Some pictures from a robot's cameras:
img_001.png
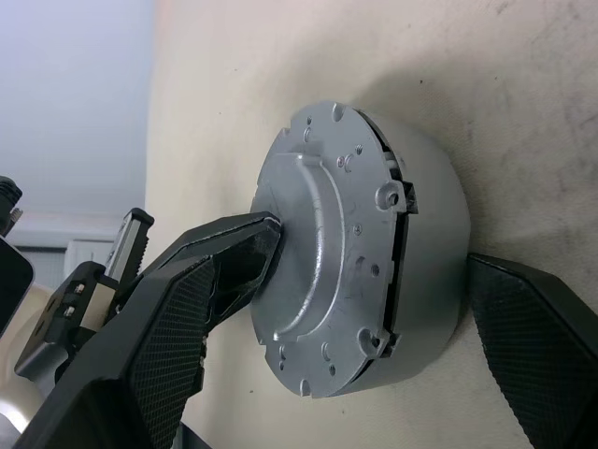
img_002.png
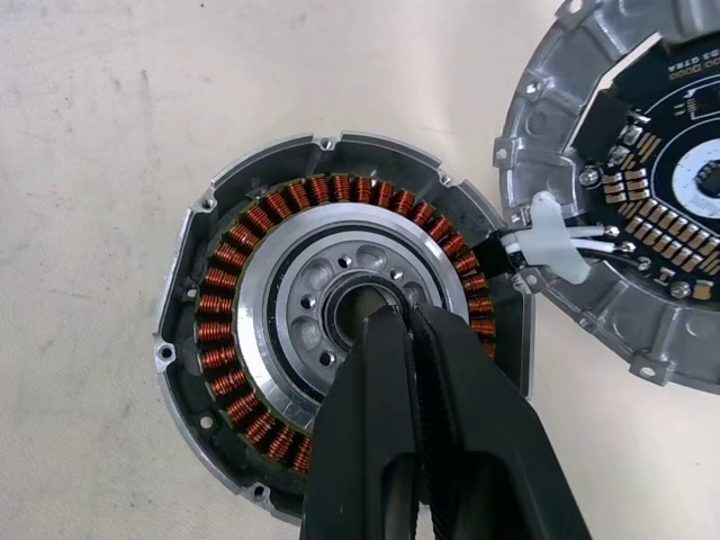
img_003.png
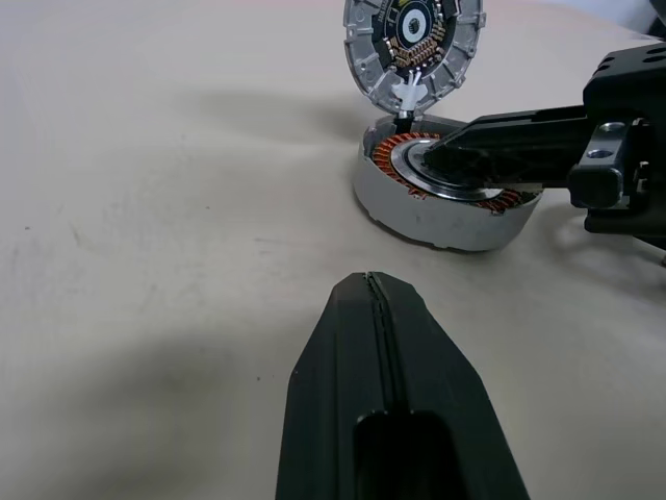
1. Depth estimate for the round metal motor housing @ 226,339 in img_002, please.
Approximately 0.101m
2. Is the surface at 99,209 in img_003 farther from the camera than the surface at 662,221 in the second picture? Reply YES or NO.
YES
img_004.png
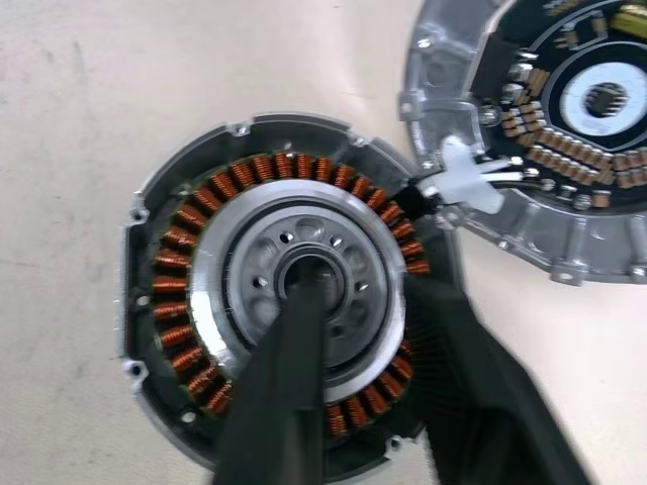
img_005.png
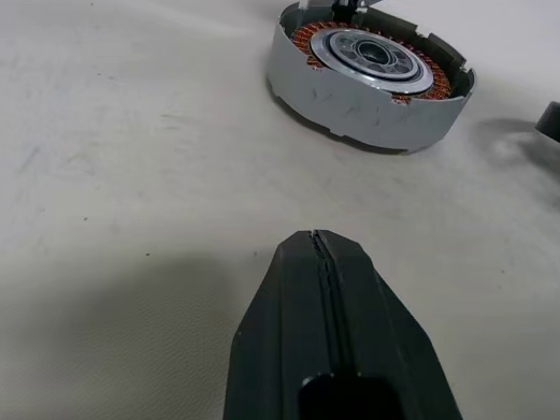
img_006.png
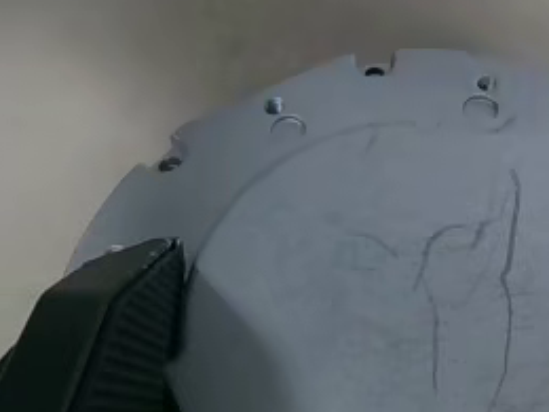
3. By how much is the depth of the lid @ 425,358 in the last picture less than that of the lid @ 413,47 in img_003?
0.131m
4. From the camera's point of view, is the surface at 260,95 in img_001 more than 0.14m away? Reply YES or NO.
YES
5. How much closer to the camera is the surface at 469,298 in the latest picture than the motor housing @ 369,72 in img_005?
0.086m
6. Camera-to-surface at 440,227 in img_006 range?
Approximately 0.100m
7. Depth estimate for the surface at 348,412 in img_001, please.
Approximately 0.137m
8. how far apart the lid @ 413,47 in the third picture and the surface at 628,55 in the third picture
Approximately 0.108m
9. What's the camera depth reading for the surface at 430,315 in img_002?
Approximately 0.088m
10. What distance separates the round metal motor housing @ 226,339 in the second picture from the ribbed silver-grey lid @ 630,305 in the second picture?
Approximately 0.094m
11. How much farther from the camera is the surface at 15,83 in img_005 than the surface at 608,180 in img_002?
0.055m
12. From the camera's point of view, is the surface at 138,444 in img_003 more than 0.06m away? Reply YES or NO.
YES
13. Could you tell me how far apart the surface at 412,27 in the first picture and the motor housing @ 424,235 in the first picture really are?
Approximately 0.079m
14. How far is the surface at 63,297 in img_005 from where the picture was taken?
Approximately 0.105m
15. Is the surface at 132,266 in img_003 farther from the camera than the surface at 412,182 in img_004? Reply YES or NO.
YES
